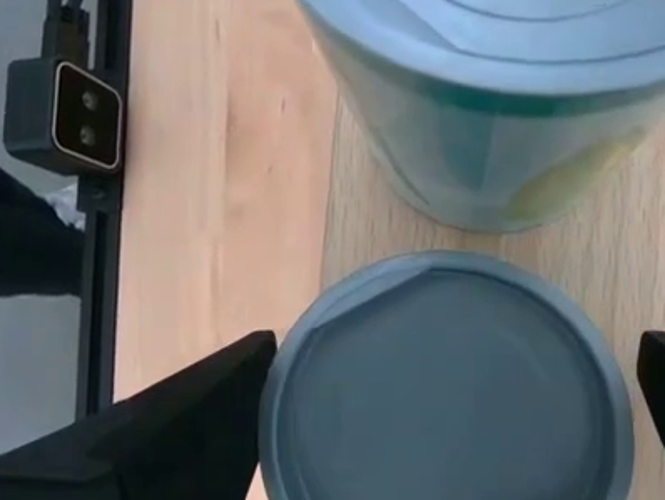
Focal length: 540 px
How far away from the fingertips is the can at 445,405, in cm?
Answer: 1.2 centimeters
